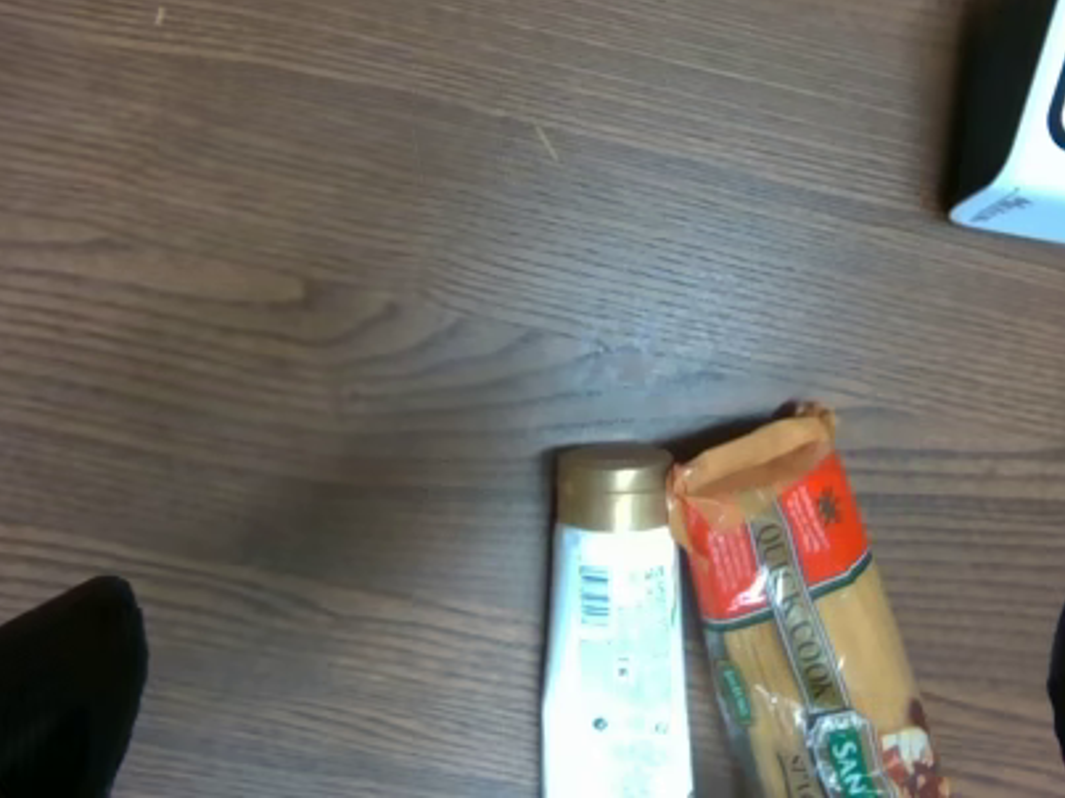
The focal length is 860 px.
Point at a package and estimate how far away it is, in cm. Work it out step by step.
Position in the image: (812, 677)
Opposite edges: (709, 654), (885, 598)
Size in pixels = sqrt((885 - 709)^2 + (654 - 598)^2) = 185 px
Physical size: about 7.7 cm
Distance = focal length * physical size / size in pixels = 860 * 7.7 / 185 = 35.8 cm
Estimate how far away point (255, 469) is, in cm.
36.1
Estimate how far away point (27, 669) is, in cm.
7.8
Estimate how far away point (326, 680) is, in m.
0.361
